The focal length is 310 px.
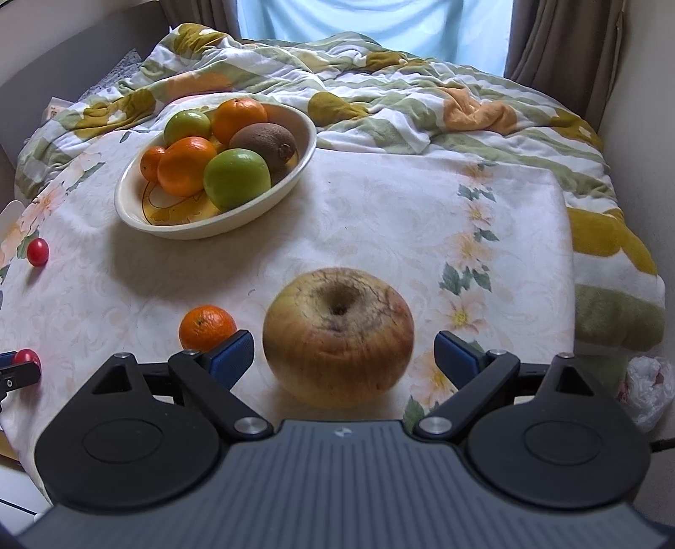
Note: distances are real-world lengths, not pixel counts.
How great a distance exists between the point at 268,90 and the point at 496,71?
1.00m

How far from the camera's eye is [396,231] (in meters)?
0.23

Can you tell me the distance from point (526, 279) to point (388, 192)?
0.13m

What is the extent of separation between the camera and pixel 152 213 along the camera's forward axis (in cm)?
24.4

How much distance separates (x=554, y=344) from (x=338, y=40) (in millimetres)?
1216

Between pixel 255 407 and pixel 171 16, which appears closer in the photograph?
pixel 255 407

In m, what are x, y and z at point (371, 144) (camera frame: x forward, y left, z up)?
(0.514, -0.051, 0.198)

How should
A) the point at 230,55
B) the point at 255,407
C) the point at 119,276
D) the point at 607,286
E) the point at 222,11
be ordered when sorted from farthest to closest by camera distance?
the point at 222,11 > the point at 230,55 > the point at 607,286 > the point at 119,276 > the point at 255,407

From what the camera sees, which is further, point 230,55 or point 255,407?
point 230,55

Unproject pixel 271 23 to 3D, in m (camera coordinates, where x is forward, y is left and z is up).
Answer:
(1.218, 0.353, 1.184)

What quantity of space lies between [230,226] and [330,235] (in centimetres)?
7.4

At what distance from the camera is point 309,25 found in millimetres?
1185

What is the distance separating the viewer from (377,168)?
11.01 inches

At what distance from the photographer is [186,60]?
0.85 m

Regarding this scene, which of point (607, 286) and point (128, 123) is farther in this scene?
point (128, 123)

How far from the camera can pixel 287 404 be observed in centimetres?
15.8

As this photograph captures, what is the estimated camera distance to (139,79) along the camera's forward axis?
83.6 cm

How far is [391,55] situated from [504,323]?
1050 millimetres

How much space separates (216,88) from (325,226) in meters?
0.81

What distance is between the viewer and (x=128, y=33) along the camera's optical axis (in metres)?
0.94

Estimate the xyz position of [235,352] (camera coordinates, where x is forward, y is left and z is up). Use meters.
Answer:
(0.108, 0.039, -0.034)

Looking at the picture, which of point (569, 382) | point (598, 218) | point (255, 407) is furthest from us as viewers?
point (598, 218)

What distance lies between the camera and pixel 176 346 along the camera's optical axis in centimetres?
17.8
